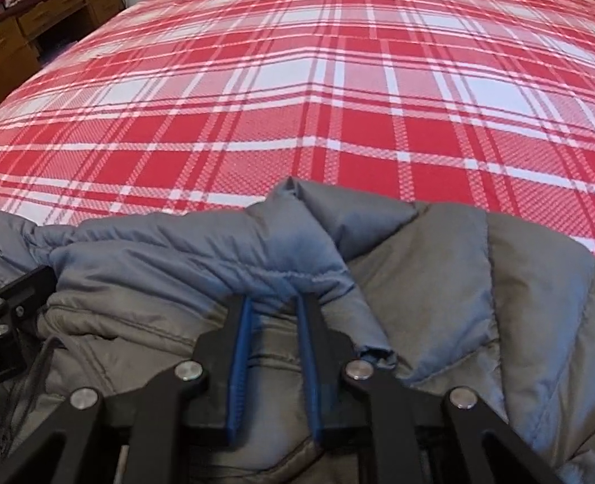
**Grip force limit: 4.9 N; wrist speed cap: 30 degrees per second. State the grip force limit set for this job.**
The grip force limit is 4.9 N.

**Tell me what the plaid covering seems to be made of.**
Woven fabric

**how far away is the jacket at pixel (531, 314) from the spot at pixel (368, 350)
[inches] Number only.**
2.1

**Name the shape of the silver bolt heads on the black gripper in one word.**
Round

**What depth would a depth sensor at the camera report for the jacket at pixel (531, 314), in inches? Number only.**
3.4

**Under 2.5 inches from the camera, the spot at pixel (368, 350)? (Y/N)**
N

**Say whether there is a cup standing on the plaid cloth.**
No, there isn't one.

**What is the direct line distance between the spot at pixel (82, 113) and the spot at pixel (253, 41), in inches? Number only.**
7.1

